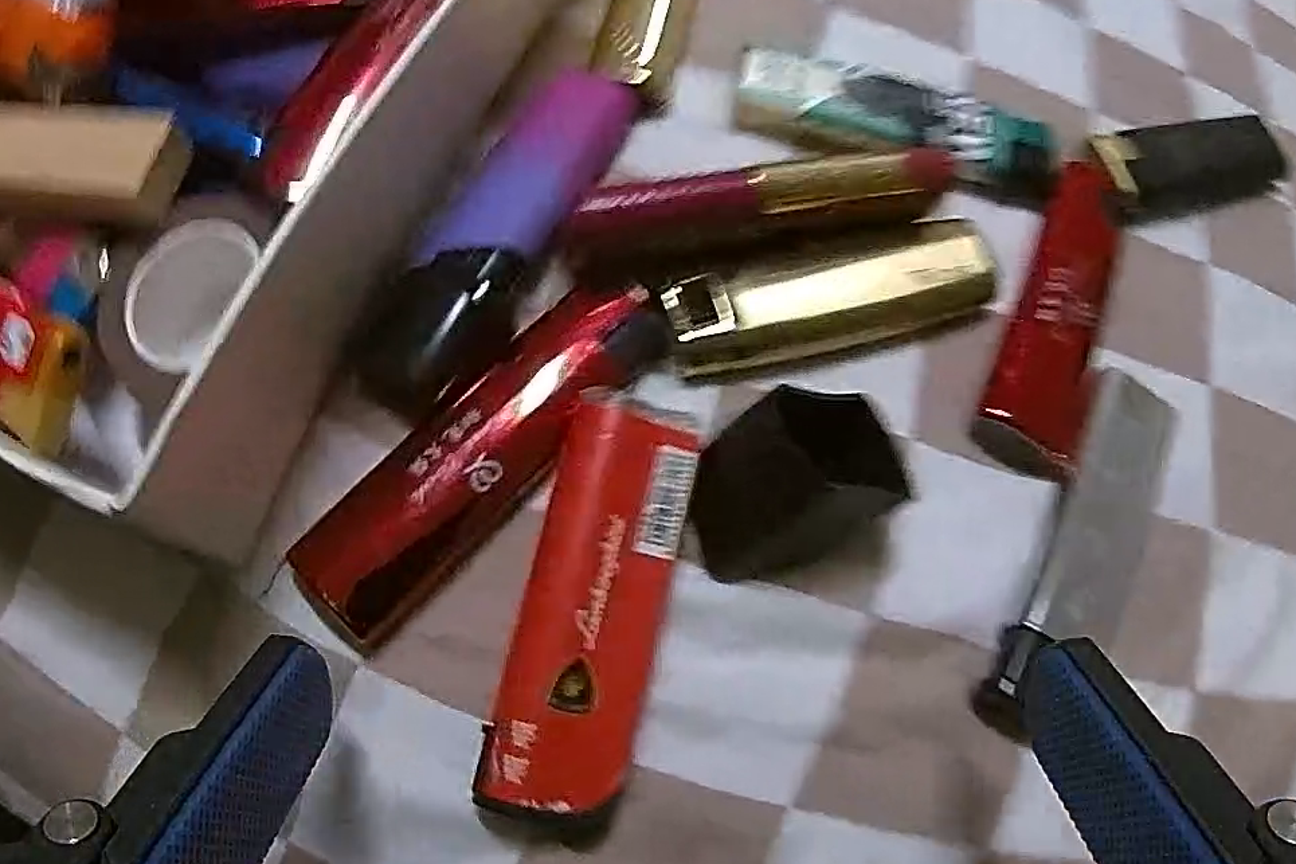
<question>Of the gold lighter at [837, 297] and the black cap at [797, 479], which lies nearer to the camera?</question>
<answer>I'd say the black cap.</answer>
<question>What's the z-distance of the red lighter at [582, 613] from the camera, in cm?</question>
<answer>It's about 12.7 cm away.</answer>
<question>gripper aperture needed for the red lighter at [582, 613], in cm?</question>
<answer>Somewhere near 2.3 cm.</answer>
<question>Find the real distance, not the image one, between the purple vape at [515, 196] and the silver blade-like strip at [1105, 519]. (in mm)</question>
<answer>Roughly 133 mm.</answer>
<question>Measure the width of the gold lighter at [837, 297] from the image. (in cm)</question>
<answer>Best guess: 2.2 cm.</answer>
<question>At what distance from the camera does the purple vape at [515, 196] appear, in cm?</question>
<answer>It's about 15.6 cm away.</answer>
